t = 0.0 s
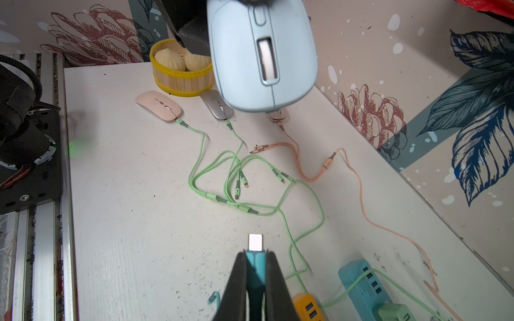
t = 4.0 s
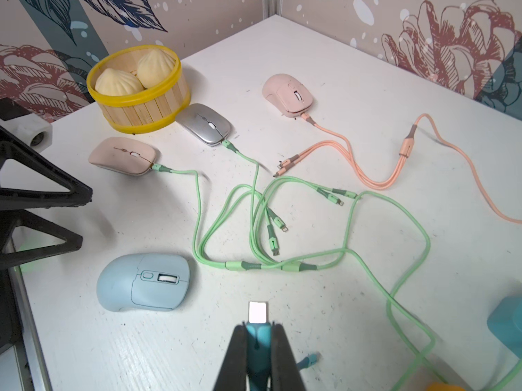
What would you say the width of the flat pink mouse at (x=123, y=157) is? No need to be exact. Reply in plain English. 0.06 m wide.
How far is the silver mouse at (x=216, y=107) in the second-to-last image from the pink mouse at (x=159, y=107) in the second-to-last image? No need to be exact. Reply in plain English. That's roughly 0.14 m.
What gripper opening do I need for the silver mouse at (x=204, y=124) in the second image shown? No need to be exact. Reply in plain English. Looks like 0.06 m.
